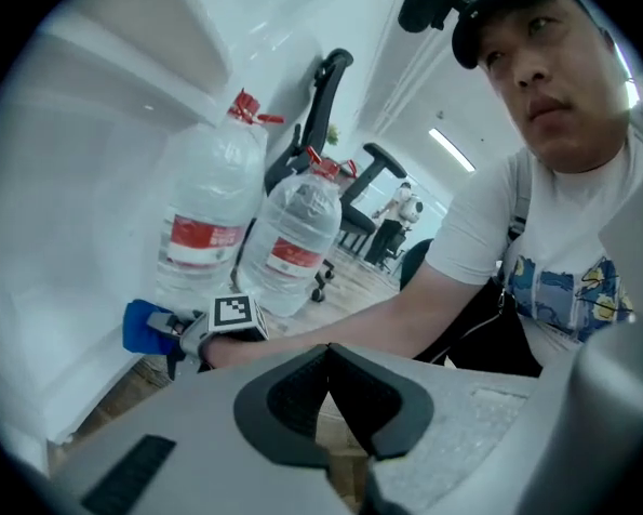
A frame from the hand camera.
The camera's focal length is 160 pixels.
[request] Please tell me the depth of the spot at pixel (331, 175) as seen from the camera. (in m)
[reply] 0.493 m
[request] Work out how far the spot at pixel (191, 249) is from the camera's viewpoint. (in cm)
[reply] 27.8 cm
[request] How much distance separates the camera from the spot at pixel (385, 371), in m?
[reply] 0.064 m
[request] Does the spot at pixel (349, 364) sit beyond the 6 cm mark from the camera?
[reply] yes
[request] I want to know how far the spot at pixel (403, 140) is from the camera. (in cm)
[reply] 318.9 cm
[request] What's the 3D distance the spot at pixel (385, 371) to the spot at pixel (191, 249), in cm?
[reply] 36.7 cm
